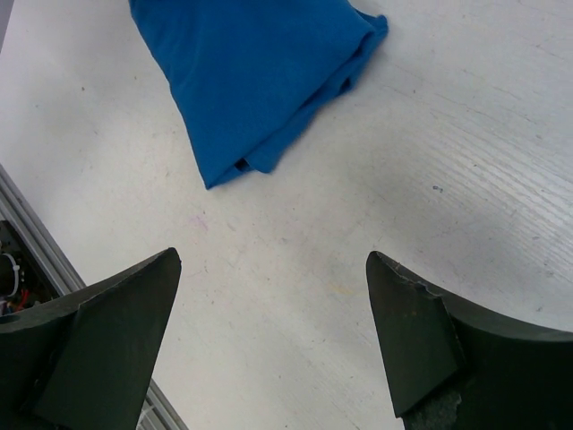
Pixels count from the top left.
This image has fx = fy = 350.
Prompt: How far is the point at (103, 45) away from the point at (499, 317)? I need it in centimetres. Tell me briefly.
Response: distance from the point at (103, 45) to the point at (499, 317) is roughly 51.0 centimetres

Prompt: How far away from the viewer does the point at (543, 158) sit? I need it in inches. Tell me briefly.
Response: The camera is separated from the point at (543, 158) by 8.3 inches.

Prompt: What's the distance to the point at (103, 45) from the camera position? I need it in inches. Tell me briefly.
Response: Relative to the camera, the point at (103, 45) sits at a depth of 17.1 inches.

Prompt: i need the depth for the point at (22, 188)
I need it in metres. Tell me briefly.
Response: The distance from the camera to the point at (22, 188) is 0.546 metres.

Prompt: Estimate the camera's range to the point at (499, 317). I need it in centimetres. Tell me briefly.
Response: From where the picture was taken, the point at (499, 317) is about 8.1 centimetres away.

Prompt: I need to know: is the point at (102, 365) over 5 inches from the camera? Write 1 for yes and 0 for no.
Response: 0

